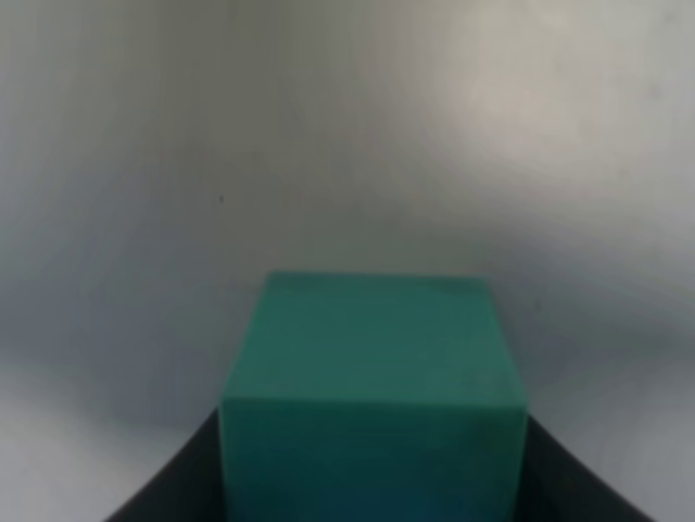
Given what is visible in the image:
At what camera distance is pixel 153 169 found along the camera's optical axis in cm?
12.2

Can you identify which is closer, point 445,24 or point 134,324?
point 445,24

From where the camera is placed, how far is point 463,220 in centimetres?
12.4

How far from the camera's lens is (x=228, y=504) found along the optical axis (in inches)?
3.80

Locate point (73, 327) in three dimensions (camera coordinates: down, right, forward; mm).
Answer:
(13, -58, 137)

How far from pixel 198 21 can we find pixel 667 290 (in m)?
0.099

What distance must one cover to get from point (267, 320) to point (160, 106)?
1.68 inches

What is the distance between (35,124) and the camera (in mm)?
120

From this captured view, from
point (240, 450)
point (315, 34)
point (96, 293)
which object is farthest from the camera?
point (96, 293)

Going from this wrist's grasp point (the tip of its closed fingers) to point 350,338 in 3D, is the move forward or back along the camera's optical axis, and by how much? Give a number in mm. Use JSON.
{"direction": "back", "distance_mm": 19}

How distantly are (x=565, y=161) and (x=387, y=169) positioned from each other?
0.032 m

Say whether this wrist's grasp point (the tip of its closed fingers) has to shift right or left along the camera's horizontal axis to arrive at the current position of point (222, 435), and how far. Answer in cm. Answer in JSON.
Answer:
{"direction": "left", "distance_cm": 2.2}

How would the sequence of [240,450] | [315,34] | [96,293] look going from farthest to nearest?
[96,293], [315,34], [240,450]

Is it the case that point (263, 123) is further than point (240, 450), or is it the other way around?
point (263, 123)

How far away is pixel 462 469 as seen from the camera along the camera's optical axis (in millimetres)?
93

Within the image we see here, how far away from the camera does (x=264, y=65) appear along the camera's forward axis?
11.4 cm

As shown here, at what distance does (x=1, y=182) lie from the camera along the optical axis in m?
0.124

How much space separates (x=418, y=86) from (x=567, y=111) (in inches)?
1.04

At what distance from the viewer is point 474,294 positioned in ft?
0.401

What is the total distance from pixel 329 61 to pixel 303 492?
2.75 inches

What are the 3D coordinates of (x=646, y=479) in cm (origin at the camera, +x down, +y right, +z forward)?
(4.7, 6.4, 14.6)

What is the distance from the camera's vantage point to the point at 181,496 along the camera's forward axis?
0.287 ft

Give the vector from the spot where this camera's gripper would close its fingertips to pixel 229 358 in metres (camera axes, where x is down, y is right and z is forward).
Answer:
(-0.011, -0.029, 0.014)

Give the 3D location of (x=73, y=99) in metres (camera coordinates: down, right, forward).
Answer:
(-0.029, -0.050, 0.118)

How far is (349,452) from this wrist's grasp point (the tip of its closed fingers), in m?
0.033

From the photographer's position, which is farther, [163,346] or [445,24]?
[163,346]

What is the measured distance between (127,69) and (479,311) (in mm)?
74
